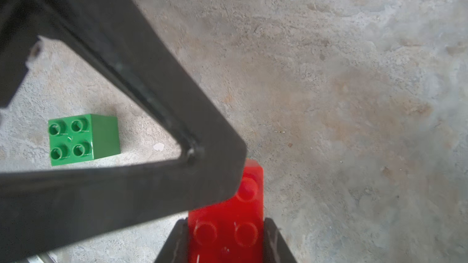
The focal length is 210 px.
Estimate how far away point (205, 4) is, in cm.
20.0
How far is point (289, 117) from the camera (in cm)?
19.0
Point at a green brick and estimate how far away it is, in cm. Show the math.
Pixel: (82, 136)
Edge pixels: (80, 115), (86, 160)
Apparent size = sqrt((86 - 80)**2 + (160 - 115)**2) = 45 px
Physical size ~ 3.1 cm
Distance = focal length * physical size / apparent size = 210 * 3.1 / 45 = 14.5 cm
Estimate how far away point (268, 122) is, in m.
0.19
